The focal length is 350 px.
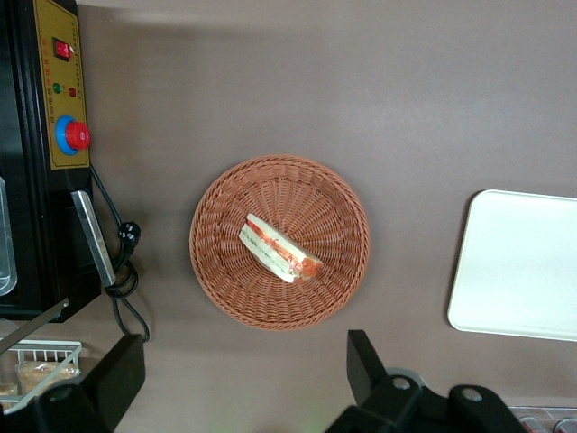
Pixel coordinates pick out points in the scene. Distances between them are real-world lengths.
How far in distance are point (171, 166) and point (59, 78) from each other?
0.196m

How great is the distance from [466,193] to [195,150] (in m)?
0.475

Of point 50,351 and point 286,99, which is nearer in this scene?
point 286,99

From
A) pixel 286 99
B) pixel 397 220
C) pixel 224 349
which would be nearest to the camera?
pixel 286 99

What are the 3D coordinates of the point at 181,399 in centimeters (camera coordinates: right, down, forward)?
(-21.6, 35.2, 68.6)

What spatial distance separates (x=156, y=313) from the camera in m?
0.650

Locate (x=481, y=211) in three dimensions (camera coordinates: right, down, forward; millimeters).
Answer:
(335, -17, 610)

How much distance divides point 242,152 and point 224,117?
0.065 metres

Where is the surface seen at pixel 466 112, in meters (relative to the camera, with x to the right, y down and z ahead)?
(0.294, -0.182, 0.582)

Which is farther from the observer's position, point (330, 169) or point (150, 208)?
point (150, 208)

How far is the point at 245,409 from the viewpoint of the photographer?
69.1 cm

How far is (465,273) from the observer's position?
63.3 cm

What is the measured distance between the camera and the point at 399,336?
2.165ft

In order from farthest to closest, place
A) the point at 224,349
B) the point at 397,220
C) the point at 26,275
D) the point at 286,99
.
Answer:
the point at 224,349
the point at 397,220
the point at 286,99
the point at 26,275

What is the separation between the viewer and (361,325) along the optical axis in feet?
2.150

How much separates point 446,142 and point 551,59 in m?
0.205

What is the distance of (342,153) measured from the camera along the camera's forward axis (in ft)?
1.950

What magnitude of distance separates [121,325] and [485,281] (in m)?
0.676

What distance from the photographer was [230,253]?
0.615 metres

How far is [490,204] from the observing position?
1.994ft

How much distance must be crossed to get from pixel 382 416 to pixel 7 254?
559 millimetres

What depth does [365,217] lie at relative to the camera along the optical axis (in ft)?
1.850

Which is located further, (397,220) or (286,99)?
(397,220)
